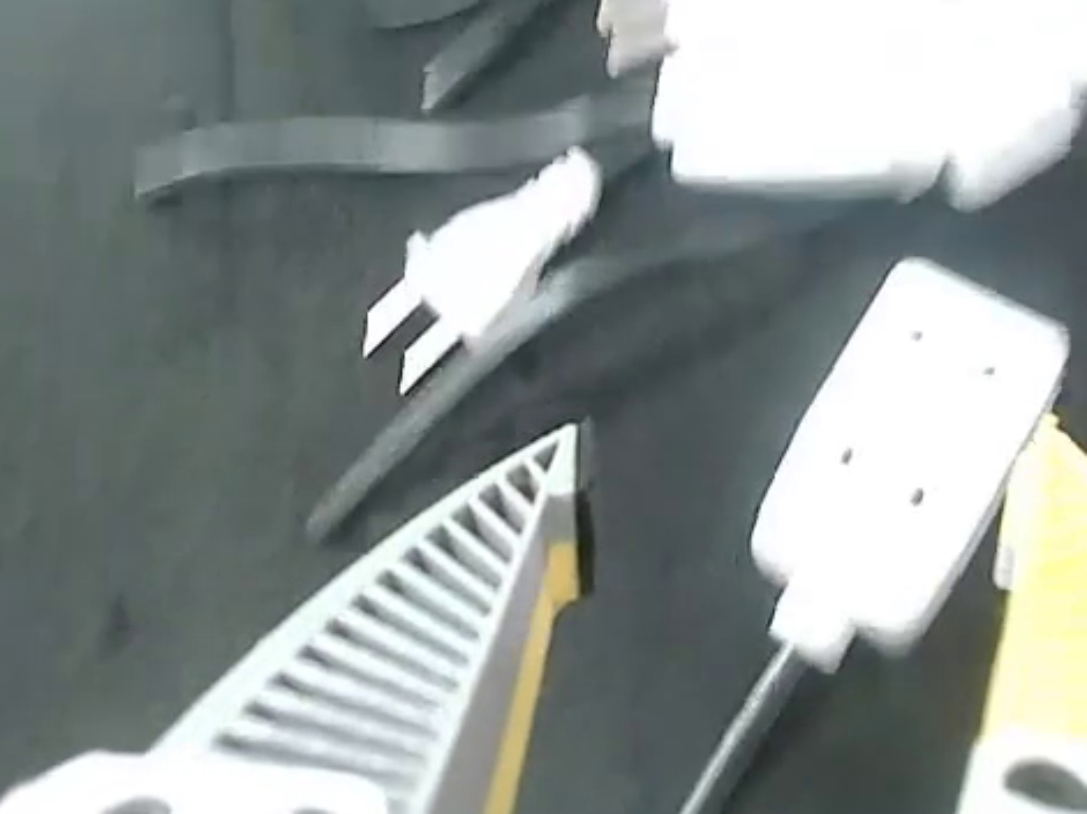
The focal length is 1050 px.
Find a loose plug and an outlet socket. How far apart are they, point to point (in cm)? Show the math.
Loose plug: at (479, 253), depth ~ 20.6 cm
Outlet socket: at (914, 445), depth ~ 16.2 cm
Difference across the image ~ 8.0 cm
Depth difference = 20.6 - 16.2 = 4.4 cm
Total distance = sqrt(difference across the image**2 + depth difference**2) = sqrt(8.0**2 + 4.4**2) = 9.1 cm
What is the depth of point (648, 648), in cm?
17.2
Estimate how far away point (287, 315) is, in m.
0.22
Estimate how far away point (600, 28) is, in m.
0.24
